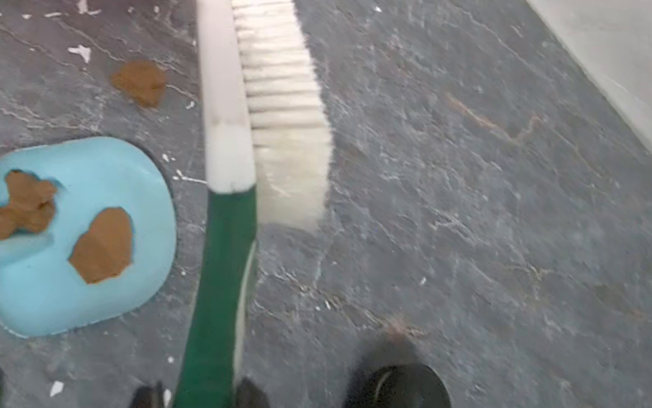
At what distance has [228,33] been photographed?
12.3 centimetres

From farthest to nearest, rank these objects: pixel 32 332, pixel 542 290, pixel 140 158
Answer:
pixel 542 290 → pixel 140 158 → pixel 32 332

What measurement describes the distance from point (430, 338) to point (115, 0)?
266 millimetres

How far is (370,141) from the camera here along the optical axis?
1.231 ft

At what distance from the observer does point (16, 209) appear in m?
0.21

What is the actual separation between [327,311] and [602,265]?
0.970 ft

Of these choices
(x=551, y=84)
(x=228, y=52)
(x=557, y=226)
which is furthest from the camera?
(x=551, y=84)

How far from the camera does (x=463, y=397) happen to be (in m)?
0.39

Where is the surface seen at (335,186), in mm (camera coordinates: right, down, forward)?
(3, -12, 349)

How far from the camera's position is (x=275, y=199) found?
11.8 cm

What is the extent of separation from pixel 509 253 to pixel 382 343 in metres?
0.14

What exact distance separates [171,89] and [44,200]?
0.299 ft

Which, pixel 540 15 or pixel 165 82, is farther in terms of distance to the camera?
pixel 540 15

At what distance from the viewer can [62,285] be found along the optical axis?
22.7cm

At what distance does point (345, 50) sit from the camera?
0.38 metres

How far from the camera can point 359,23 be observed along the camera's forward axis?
15.40 inches

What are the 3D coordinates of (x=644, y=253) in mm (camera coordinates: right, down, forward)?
(272, 32, 579)

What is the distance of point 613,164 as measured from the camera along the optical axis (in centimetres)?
58.2

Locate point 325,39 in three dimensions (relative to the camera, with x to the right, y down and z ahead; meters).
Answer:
(-0.002, -0.102, 0.365)

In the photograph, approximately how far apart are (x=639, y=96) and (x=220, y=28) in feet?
1.95

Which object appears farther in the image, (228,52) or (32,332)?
(32,332)

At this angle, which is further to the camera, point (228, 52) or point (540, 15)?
point (540, 15)

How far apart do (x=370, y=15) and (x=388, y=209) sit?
131mm
